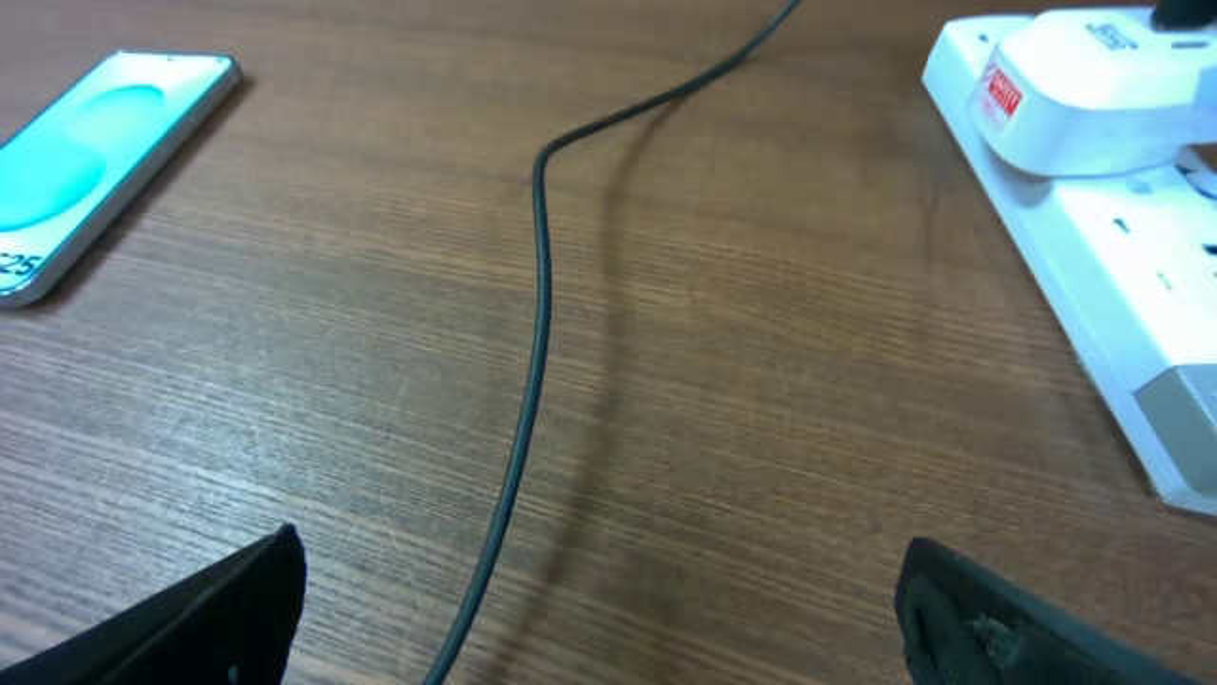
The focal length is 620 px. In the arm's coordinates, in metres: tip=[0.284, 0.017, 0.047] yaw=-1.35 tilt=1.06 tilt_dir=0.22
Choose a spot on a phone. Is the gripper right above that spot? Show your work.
Phone: at (86, 153)
Spot straight below the gripper: (601, 643)
Offset right in the picture ≈ -0.206 m
Offset up in the picture ≈ 0.172 m
Picture right, in the arm's axes = (cos(yaw), sin(yaw)) = (cos(-1.35), sin(-1.35)) = (0.219, -0.976)
Picture up, in the arm's axes = (-sin(yaw), cos(yaw)) = (0.976, 0.219)
Move = offset right × picture right + offset up × picture up = -0.206 × (0.219, -0.976) + 0.172 × (0.976, 0.219) = (0.123, 0.239) m
Target = tip + move = (0.284, 0.017) + (0.123, 0.239) = (0.407, 0.256) m
Distance to move = √(0.123² + 0.239²) = 0.269 m
Lined up (within 0.02 m)? 0.269 ≥ 0.02, so no
